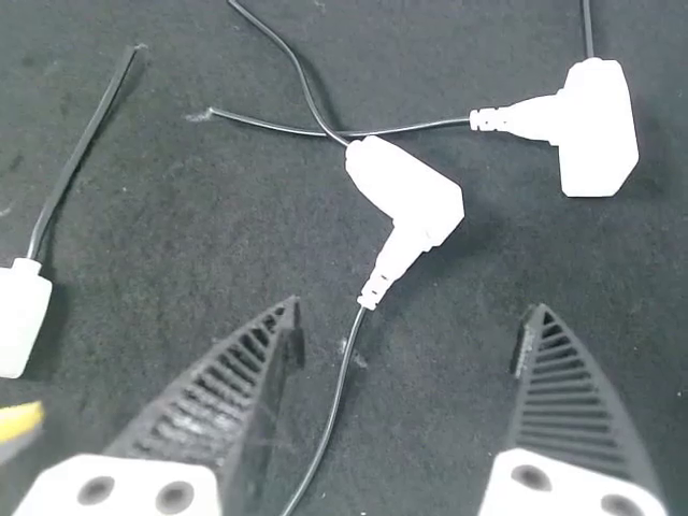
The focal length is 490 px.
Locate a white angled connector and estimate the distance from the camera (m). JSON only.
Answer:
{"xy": [410, 204], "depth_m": 0.200}

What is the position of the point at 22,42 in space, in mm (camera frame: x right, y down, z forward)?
(-202, -134, 311)

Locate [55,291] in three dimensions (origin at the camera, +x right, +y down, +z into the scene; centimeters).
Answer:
(-14.3, 2.0, 24.8)

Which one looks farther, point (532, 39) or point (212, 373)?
point (532, 39)

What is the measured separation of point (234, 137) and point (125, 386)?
0.434 feet

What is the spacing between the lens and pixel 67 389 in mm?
231

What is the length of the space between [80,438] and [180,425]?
166mm

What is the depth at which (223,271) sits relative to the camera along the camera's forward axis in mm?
232

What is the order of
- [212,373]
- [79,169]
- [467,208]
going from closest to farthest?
[212,373]
[467,208]
[79,169]

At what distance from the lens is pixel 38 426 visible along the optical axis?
0.228 m

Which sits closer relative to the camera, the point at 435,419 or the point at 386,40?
the point at 435,419

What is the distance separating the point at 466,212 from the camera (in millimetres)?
216

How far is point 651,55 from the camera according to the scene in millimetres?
218

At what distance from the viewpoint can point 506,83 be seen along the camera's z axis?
0.229 m

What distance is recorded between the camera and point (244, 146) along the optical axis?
9.88 inches

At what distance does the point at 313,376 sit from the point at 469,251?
0.086 meters

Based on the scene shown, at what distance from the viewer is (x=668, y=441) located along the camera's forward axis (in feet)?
0.575
